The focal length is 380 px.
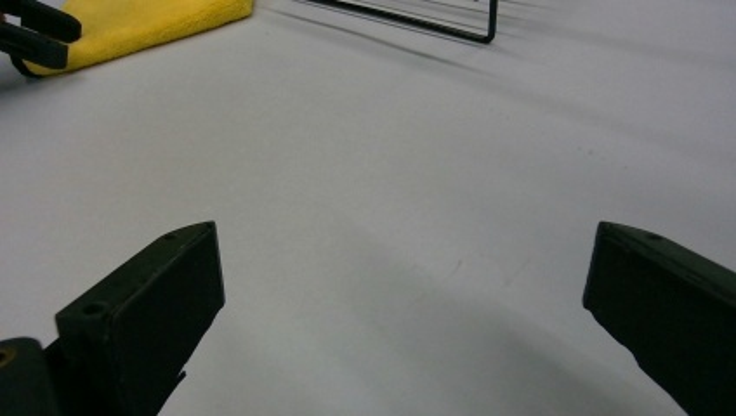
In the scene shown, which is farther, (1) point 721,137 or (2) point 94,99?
(2) point 94,99

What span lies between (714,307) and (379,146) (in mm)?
151

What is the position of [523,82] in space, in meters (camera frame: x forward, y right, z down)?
(0.203, 0.084, -0.068)

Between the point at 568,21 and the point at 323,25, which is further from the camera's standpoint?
the point at 323,25

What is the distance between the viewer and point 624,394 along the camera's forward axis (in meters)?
0.11

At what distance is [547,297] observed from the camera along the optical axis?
0.13 metres

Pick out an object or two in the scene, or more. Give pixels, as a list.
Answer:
- wire rack [408,21]

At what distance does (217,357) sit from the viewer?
0.14m

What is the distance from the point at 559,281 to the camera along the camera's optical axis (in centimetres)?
13.5

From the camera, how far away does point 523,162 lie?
17.1 cm

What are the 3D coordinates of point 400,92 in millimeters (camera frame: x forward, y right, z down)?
(218, 19, -67)

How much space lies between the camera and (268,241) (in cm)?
17.3

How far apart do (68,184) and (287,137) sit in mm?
141

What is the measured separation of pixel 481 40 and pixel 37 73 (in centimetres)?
36.7

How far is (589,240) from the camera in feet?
0.47

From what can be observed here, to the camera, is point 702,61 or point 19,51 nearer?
point 702,61

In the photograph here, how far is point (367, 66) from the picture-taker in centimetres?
24.1

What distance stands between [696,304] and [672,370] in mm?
15
